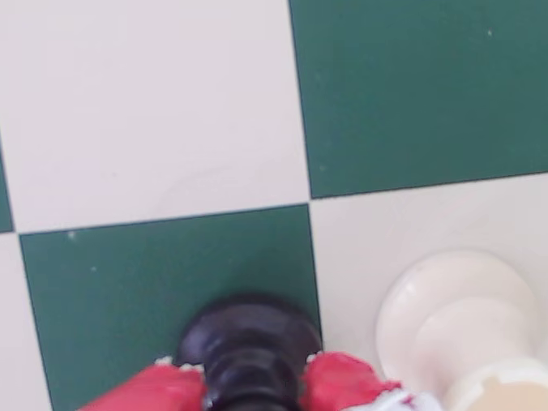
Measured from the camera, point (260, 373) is 0.109 m away.
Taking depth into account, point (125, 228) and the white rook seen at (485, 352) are 0.048 m apart.
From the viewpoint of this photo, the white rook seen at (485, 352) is 0.105 m away.
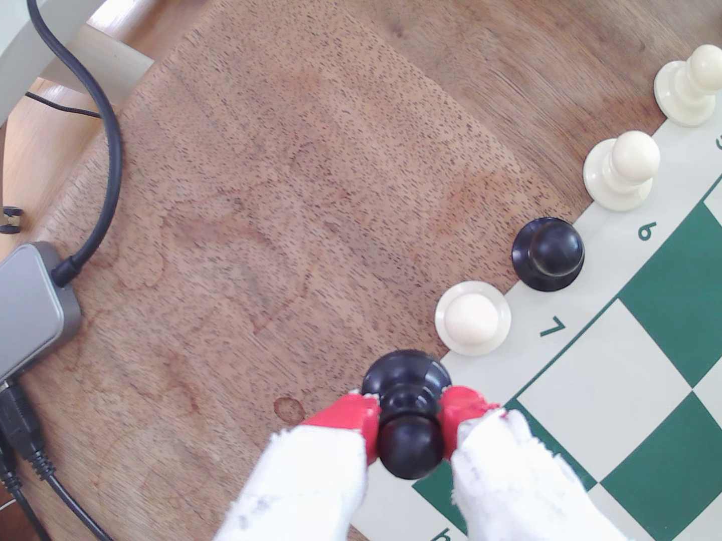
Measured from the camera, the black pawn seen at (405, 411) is 0.107 m away.
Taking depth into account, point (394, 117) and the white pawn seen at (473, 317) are 0.054 m apart.
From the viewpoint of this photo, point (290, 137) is 0.158 m away.
